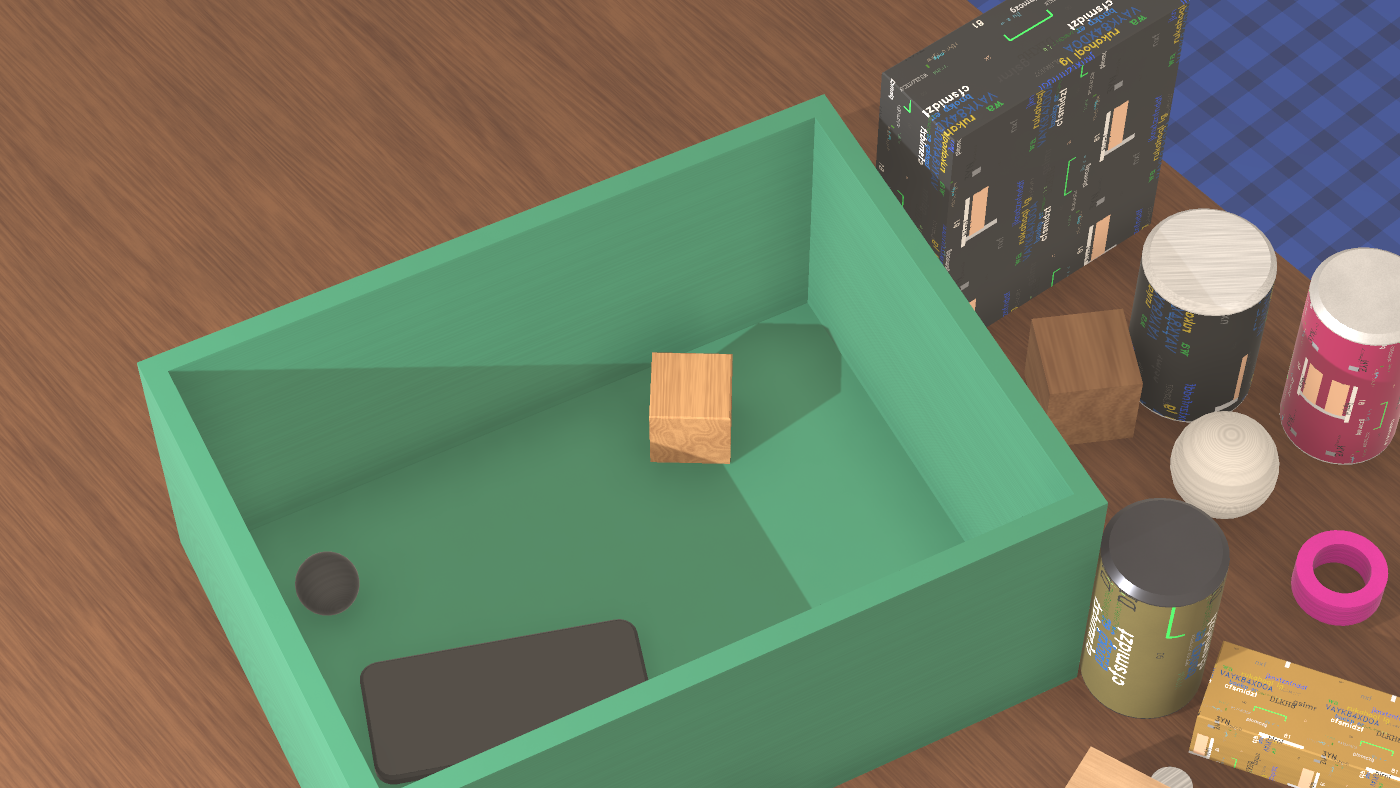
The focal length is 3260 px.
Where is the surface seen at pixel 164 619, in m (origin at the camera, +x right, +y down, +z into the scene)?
(-0.293, 0.123, 1.782)

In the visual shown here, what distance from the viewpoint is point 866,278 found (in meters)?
1.79

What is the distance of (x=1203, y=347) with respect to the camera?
70.59 inches

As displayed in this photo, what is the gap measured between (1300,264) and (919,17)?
1.04 m

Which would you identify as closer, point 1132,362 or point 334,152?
point 1132,362

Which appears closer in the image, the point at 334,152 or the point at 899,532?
the point at 899,532

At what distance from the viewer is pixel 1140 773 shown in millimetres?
1690

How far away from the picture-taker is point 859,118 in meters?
1.99

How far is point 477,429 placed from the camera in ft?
6.04

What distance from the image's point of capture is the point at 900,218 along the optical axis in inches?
67.96

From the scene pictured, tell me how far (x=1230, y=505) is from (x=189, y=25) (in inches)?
28.36

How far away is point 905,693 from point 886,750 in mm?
54

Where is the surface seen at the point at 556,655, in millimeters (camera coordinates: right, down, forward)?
(-77, 141, 1755)

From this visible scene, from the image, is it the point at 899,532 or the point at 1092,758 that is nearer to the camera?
the point at 1092,758

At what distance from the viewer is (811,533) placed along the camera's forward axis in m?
1.81

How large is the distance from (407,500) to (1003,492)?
13.41 inches

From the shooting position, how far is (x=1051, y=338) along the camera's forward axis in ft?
5.99

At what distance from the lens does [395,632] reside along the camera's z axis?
177.3 cm

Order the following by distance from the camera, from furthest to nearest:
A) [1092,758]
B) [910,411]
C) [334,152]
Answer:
[334,152], [910,411], [1092,758]

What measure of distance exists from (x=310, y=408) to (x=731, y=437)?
0.25m

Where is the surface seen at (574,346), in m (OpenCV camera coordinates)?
(-0.070, -0.027, 1.825)

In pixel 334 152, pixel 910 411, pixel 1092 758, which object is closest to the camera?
pixel 1092 758

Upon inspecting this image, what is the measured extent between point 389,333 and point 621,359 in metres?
0.17
